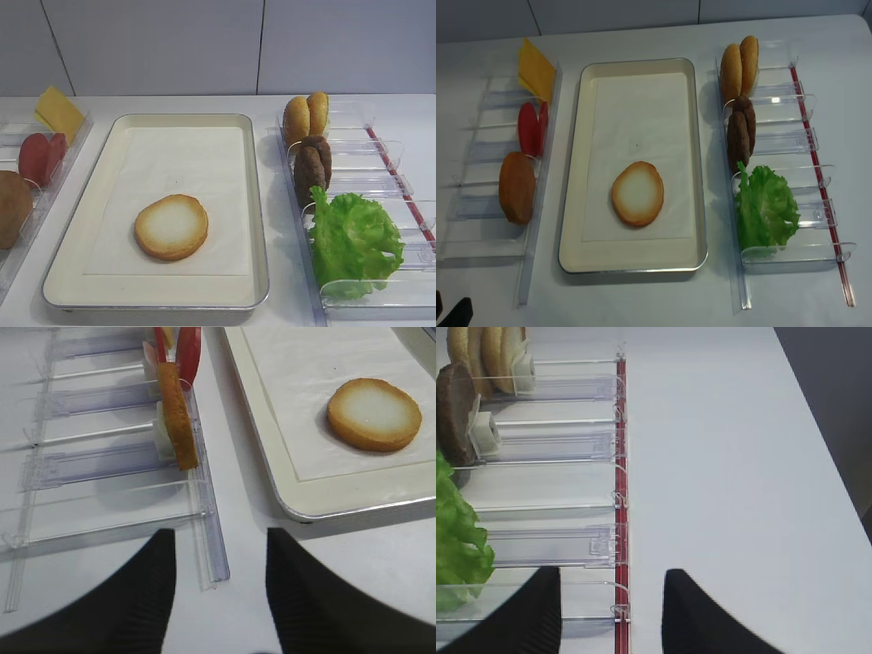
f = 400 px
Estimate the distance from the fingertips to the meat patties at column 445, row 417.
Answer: Estimated at 10.4 in.
